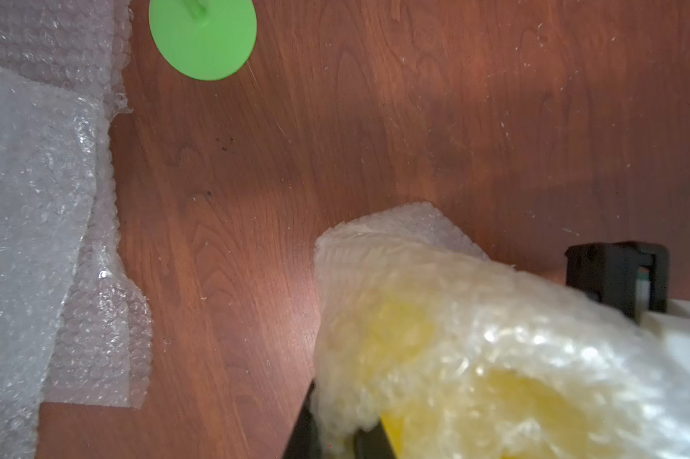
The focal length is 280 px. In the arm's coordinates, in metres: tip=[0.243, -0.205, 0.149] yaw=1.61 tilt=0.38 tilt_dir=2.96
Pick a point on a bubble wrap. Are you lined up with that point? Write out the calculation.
Bubble wrap: at (21, 129)
Spot straight below the gripper: (341, 382)
Error right in the picture ≈ -0.206 m
Error up in the picture ≈ 0.102 m
Picture right, in the arm's axes = (cos(yaw), sin(yaw)) = (cos(1.61), sin(1.61)) = (-0.039, 0.999)
Picture up, in the arm's axes = (-sin(yaw), cos(yaw)) = (-0.999, -0.039)
Move = error right × picture right + error up × picture up = -0.206 × (-0.039, 0.999) + 0.102 × (-0.999, -0.039) = (-0.094, -0.210) m
New position = tip + move = (0.243, -0.205) + (-0.094, -0.210) = (0.149, -0.415) m
Distance to move = √((-0.094)² + (-0.210)²) = 0.230 m
Lined up (within 0.02 m)? 0.230 ≥ 0.02, so no
